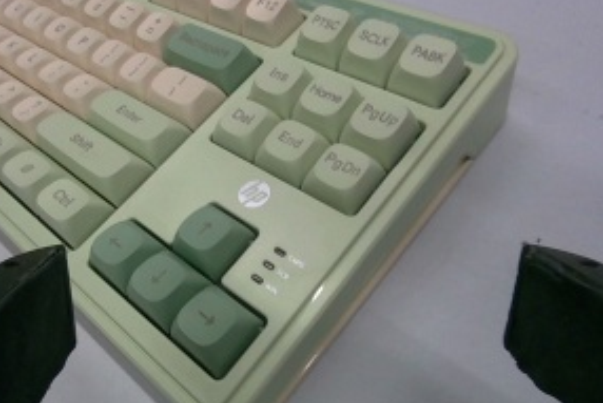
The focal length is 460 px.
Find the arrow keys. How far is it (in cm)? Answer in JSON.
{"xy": [171, 275], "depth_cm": 12.3}
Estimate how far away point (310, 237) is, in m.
0.127
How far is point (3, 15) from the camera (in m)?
0.223
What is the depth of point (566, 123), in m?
0.162
